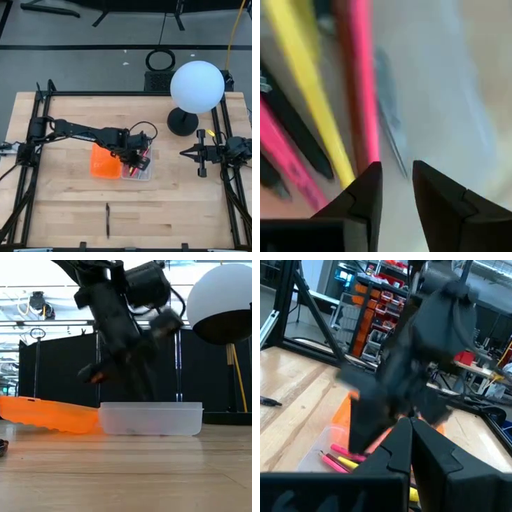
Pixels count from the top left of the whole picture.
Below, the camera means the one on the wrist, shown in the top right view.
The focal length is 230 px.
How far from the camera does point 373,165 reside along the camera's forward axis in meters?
0.099

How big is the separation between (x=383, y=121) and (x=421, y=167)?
6.2cm

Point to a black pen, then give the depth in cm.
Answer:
(269, 92), 10.3 cm

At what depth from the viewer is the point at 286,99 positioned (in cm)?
11.0

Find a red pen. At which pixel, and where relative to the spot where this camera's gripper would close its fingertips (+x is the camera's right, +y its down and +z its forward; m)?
[361, 84], offset (-0.018, -0.042, 0.009)

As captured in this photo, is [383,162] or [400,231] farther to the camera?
[400,231]

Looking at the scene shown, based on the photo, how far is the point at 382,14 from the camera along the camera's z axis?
0.433 ft

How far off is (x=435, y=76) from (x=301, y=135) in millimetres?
98

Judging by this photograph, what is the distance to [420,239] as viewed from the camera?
19.9cm

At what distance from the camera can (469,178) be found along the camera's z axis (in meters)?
0.210

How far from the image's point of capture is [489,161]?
0.712ft

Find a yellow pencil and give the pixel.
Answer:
(307, 84)

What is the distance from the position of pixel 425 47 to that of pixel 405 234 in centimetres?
14.8

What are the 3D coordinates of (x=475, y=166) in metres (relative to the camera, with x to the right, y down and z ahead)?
(0.082, 0.037, 0.210)

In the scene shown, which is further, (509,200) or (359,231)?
(509,200)

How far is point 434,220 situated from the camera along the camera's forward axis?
79 millimetres

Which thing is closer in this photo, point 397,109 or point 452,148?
point 397,109

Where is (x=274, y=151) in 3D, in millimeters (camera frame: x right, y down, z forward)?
(-56, 13, 112)

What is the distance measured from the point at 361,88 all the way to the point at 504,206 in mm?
216

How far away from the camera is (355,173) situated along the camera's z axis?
14.3 centimetres
